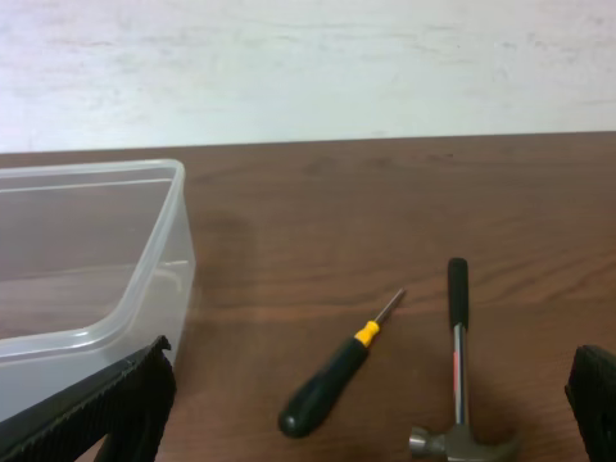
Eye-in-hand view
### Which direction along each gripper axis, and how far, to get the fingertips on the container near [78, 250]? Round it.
left 25 cm, down 9 cm and forward 24 cm

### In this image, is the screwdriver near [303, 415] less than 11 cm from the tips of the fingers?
no

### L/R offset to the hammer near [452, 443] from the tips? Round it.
right 5 cm

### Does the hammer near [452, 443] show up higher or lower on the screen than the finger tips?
lower

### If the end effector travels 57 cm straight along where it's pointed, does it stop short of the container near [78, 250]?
no

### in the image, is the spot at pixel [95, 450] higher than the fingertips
no

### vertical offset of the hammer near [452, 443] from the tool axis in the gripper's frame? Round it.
down 15 cm

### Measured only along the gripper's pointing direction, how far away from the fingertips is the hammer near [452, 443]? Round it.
10 cm

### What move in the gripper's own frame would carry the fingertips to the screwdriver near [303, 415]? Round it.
left 4 cm, down 13 cm and forward 11 cm

